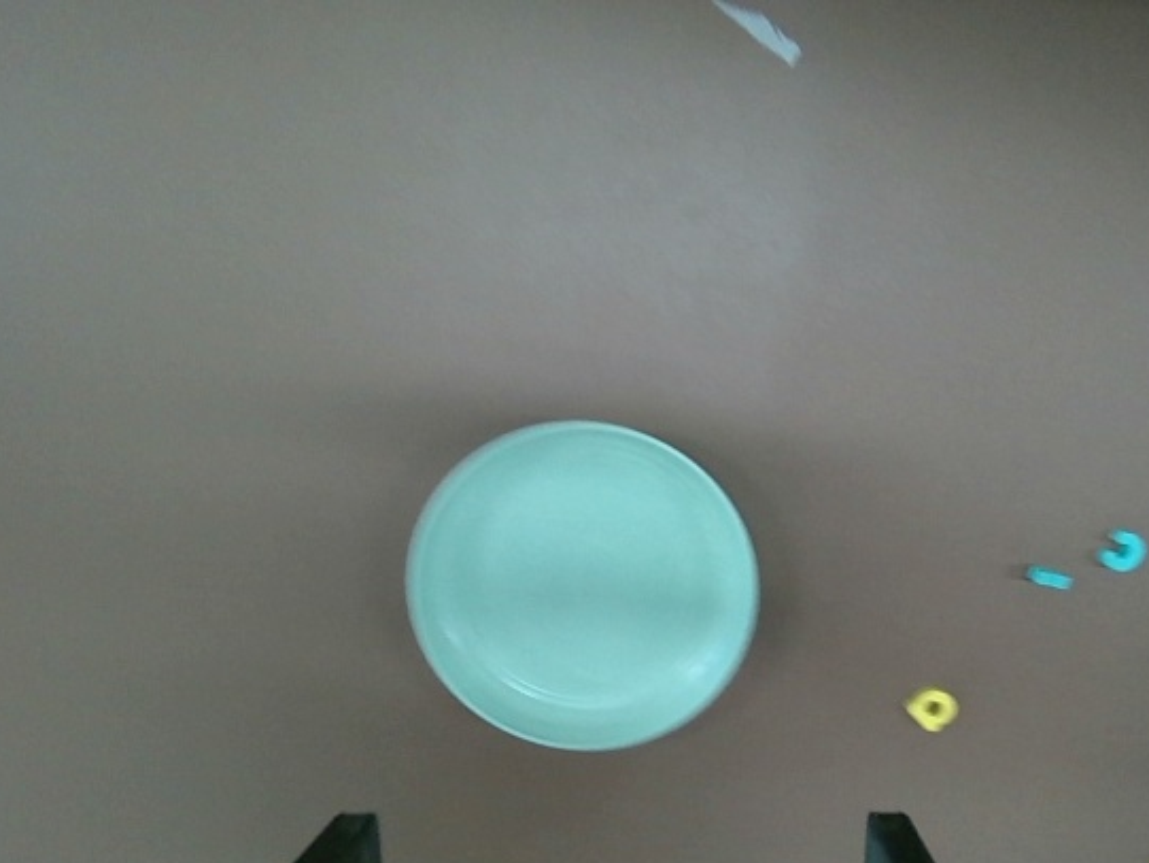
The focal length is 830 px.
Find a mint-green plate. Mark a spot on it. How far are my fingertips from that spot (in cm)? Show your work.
Where the fingertips would meet: pixel (626, 830), depth ~ 16.4 cm
Mint-green plate: pixel (582, 564), depth ~ 49.1 cm
Forward = object depth - fingertip depth = 49.1 - 16.4 = 32.7 cm
Right of the fingertips ~ -4.6 cm
Down from the fingertips ~ -3.6 cm
Straight-line distance = sqrt(forward**2 + right**2 + down**2) = sqrt(32.7**2 + (-4.6)**2 + (-3.6)**2) = 33.2 cm
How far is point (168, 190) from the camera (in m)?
0.437
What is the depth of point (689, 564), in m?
0.492
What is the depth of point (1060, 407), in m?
0.483
